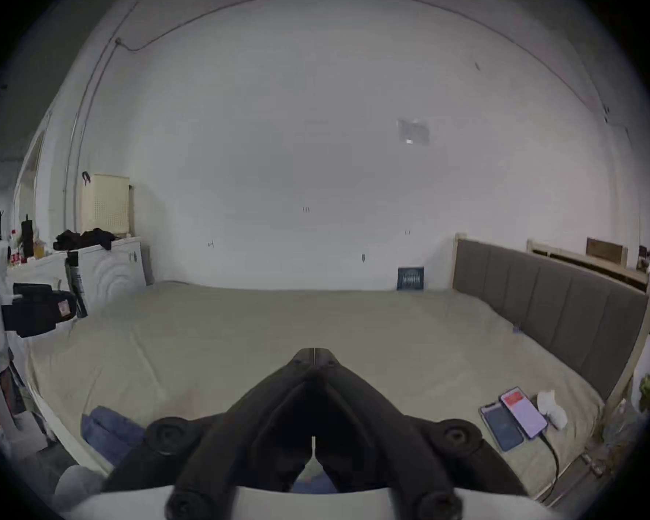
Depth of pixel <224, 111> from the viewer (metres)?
1.047
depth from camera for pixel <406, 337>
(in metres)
0.652
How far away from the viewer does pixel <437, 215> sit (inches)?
45.2
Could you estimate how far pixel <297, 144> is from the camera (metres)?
1.094
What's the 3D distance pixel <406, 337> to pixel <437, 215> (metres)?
0.836
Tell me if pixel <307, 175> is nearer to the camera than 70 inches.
Yes.
